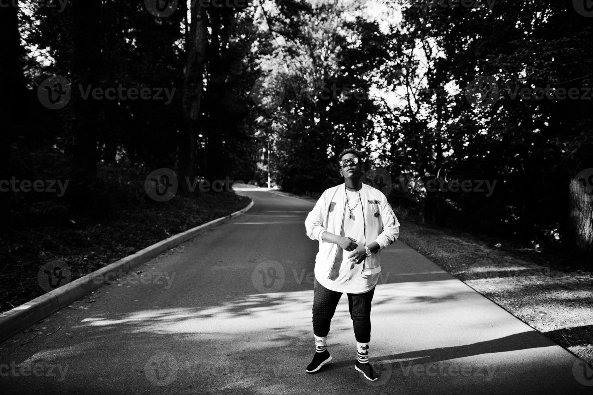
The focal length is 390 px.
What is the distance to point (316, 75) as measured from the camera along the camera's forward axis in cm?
3061

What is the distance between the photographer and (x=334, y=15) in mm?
27219

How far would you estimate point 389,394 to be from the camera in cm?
300

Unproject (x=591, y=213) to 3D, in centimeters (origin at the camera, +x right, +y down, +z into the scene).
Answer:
(651, 35, 866)

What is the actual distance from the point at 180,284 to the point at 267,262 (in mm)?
2022

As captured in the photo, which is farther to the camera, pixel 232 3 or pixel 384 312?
pixel 232 3

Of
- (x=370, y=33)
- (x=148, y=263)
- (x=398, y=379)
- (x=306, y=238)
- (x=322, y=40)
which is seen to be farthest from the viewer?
(x=322, y=40)

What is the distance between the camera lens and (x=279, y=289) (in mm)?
5906

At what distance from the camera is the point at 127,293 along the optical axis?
5.62 metres

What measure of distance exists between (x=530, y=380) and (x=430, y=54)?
48.1ft

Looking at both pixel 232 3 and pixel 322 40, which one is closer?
pixel 232 3

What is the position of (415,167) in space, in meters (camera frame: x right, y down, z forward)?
(4.96, -1.23, 16.34)

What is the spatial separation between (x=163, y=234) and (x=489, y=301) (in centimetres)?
752

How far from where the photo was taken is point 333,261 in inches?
129

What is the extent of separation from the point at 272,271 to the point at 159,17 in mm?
15298

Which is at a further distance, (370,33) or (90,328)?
(370,33)

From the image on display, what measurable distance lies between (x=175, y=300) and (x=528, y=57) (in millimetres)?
7653

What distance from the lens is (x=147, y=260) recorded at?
7.75 m

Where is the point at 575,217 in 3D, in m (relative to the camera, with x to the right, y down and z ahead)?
(6.32, 0.45, 8.89)

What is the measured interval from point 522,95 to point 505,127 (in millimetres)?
1112

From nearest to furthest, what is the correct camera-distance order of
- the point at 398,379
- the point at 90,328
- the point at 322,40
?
the point at 398,379, the point at 90,328, the point at 322,40

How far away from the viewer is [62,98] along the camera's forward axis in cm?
1034

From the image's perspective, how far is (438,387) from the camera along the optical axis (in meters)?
3.12
